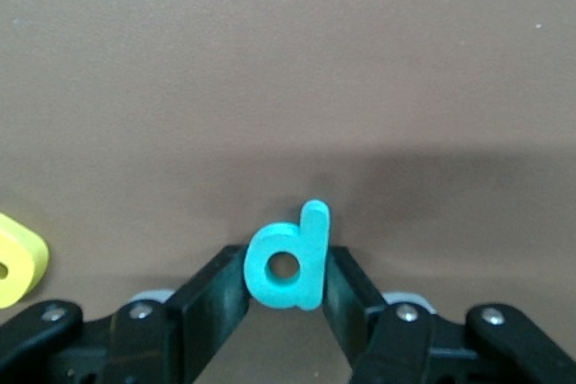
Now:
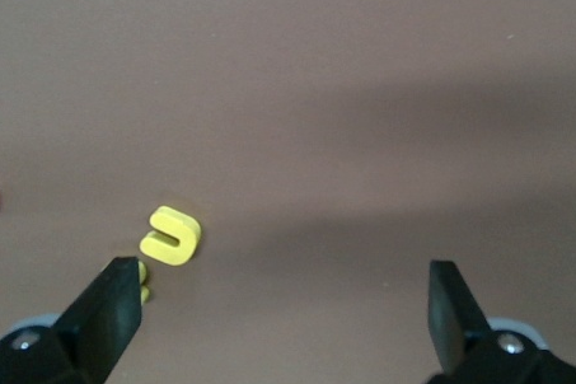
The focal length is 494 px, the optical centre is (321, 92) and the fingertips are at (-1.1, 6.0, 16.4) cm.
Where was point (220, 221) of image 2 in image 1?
[81, 247]
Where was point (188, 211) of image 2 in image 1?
[33, 224]
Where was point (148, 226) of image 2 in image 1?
out of view
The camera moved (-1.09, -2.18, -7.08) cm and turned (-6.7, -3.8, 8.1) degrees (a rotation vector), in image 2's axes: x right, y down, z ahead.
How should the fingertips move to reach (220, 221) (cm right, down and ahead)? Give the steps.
In image 1: (81, 247)
Lens distortion: small
Corrected for the turn = (81, 247) rotated by (6.7, 3.8, -8.1) degrees = (146, 210)
Parallax in x = 146 - 220 = -74 px
Pixels from centre = 146 - 321 = -175 px
Depth = (focal length * move right - pixels from centre * move ahead) / parallax = (494 * (-1.09) - (-175) * (-7.08)) / (-74) = (-538.46 - 1239) / (-74) = -1777.46 / (-74) = 24.0 cm
Right of the camera = (x - centre x) * depth / focal length = (220 - 321) * 24.0 / 494 = -4.9 cm
Down from the camera = (y - centre y) * depth / focal length = (221 - 92) * 24.0 / 494 = 6.3 cm
Offset = (right, down, depth) - fingertips = (-4.9, 6.3, 24.0) - (-1.1, 6.0, 16.4) = (-3.8, 0.3, 7.6) cm
Would closing now pinch that exact spot? no
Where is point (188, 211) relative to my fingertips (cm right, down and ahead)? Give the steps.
In image 1: (33, 224)
Lens distortion: small
Corrected for the turn = (33, 224) rotated by (6.7, 3.8, -8.1) degrees = (98, 195)
Parallax in x = 98 - 188 = -90 px
Pixels from centre = 98 - 321 = -223 px
Depth = (focal length * move right - pixels from centre * move ahead) / parallax = (494 * (-1.09) - (-223) * (-7.08)) / (-90) = (-538.46 - 1578.84) / (-90) = -2117.3 / (-90) = 23.5 cm
Right of the camera = (x - centre x) * depth / focal length = (188 - 321) * 23.5 / 494 = -6.3 cm
Down from the camera = (y - centre y) * depth / focal length = (211 - 92) * 23.5 / 494 = 5.7 cm
Offset = (right, down, depth) - fingertips = (-6.3, 5.7, 23.5) - (-1.1, 6.0, 16.4) = (-5.2, -0.3, 7.1) cm
Would closing now pinch that exact spot? no
